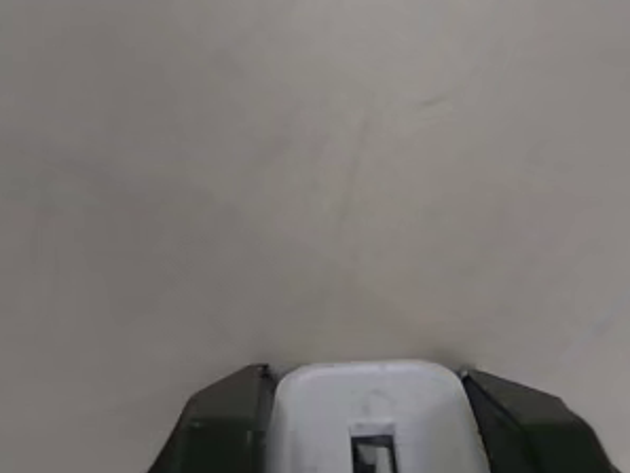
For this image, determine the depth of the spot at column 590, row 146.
I'd estimate 86mm.
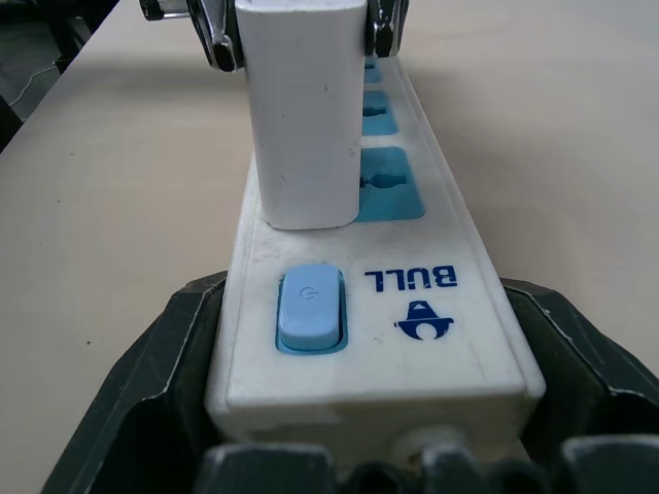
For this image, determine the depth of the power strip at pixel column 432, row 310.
I'd estimate 71mm.
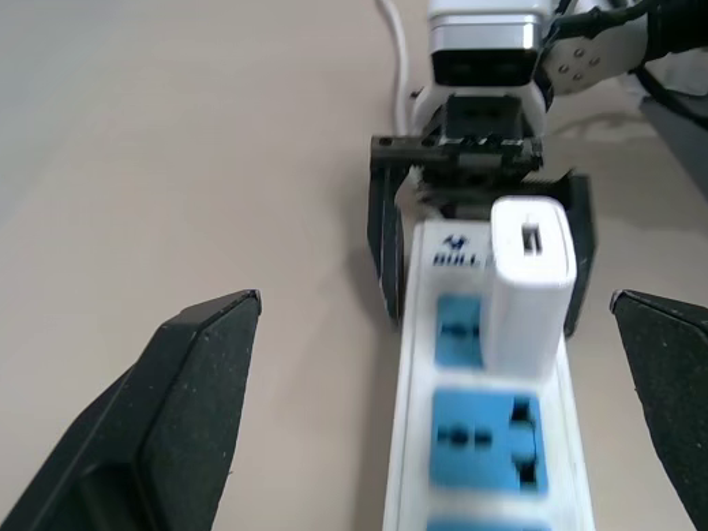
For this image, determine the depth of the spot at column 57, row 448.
I'd estimate 63mm.
